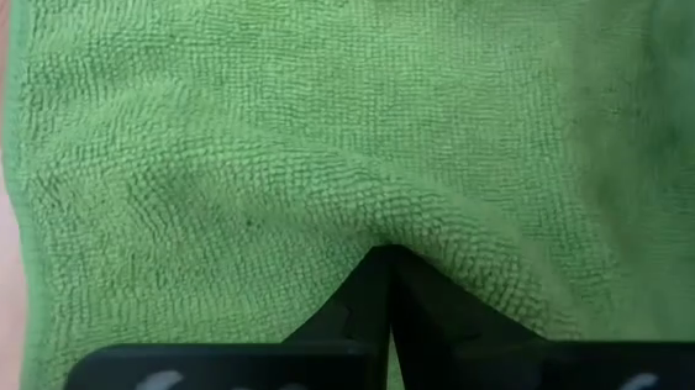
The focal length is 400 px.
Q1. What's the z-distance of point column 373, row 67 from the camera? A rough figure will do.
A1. ~116 millimetres

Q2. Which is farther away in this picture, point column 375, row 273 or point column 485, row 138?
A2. point column 485, row 138

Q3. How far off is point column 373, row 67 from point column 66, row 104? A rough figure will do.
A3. ~85 millimetres

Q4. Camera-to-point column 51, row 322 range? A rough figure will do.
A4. ~95 millimetres

